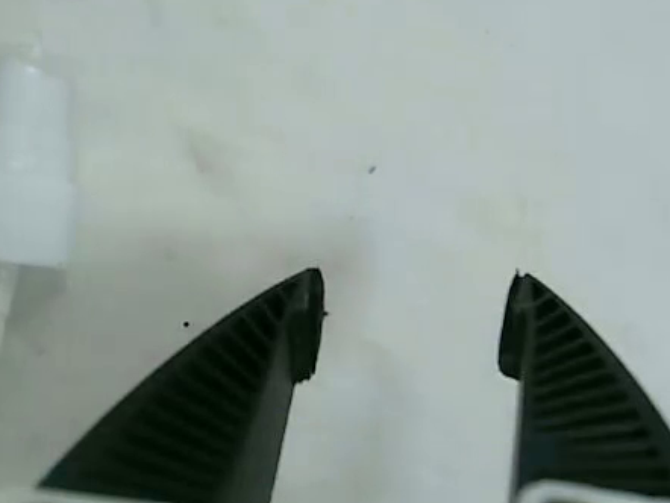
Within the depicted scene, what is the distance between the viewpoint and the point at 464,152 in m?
0.173

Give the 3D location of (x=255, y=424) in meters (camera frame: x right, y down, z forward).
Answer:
(-0.011, 0.025, 0.102)

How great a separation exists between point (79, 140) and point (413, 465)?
11.0 cm

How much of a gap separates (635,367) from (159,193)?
0.128 meters

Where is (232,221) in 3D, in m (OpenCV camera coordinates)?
(-0.024, -0.007, 0.164)

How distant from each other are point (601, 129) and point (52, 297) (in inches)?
5.59

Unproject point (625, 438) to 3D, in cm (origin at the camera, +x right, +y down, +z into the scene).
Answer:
(3.9, 2.5, 9.1)

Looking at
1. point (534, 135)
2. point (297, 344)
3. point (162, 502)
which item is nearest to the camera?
point (162, 502)

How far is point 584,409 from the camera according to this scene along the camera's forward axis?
9.6cm

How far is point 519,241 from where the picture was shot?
174 millimetres

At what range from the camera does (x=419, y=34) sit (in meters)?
0.172

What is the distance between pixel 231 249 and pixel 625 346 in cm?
10.4

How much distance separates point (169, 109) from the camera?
163 millimetres

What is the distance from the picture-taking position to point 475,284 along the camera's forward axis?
17.1 cm

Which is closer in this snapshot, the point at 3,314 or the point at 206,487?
the point at 206,487

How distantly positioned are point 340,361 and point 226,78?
74 millimetres

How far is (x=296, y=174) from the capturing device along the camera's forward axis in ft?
0.546

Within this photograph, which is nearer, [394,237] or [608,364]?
[608,364]

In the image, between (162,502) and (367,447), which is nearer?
(162,502)

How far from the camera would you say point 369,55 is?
0.559 ft

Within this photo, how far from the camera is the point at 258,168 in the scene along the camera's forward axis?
165 millimetres

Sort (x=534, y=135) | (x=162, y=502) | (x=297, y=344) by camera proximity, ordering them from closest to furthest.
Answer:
(x=162, y=502) → (x=297, y=344) → (x=534, y=135)

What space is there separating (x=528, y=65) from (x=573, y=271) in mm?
55
